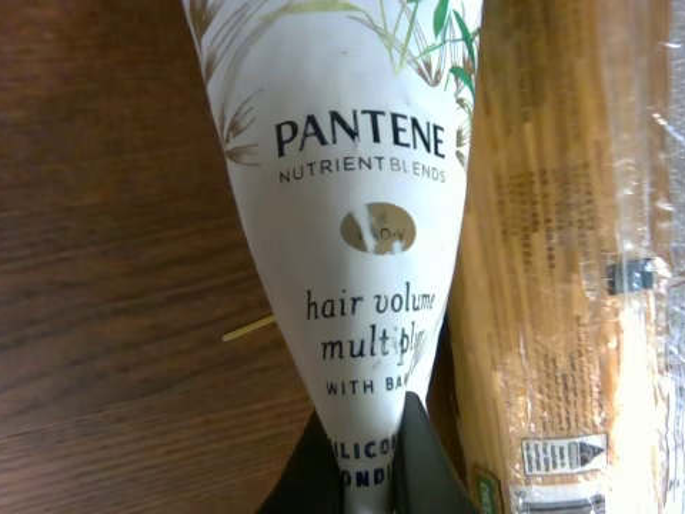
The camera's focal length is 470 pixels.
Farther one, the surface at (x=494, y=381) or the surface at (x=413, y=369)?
The surface at (x=494, y=381)
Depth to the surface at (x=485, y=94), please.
Approx. 0.111 m
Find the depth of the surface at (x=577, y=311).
Approx. 0.115 m
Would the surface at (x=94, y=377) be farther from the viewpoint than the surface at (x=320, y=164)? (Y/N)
Y
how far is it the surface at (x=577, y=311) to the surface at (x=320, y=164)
Approx. 0.081 m
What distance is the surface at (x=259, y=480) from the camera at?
Approx. 0.133 m
